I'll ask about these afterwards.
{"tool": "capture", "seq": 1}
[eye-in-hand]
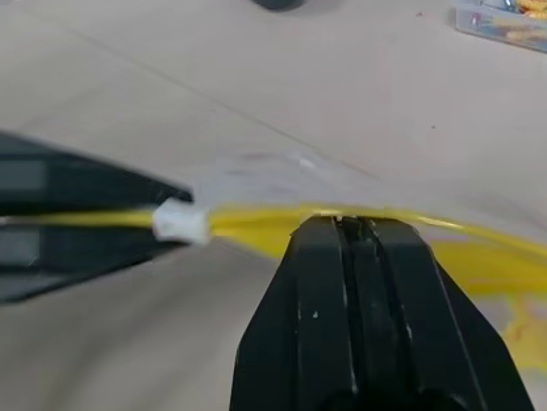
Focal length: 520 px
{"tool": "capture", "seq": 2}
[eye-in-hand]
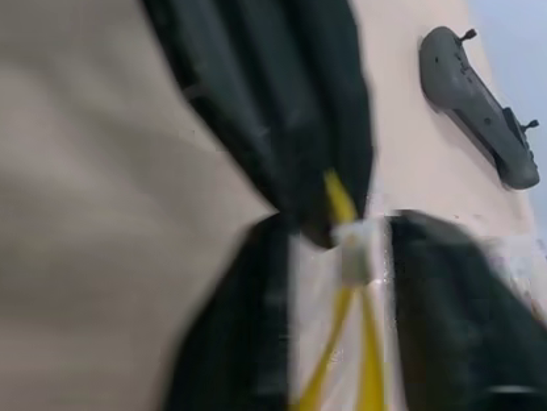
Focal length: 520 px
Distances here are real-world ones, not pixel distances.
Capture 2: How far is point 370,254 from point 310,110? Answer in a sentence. My estimate is 1 inch.
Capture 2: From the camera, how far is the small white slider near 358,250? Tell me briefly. 4 inches or so.
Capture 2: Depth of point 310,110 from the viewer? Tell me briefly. Maybe 4 inches.
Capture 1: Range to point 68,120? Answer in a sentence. That's 14 inches.
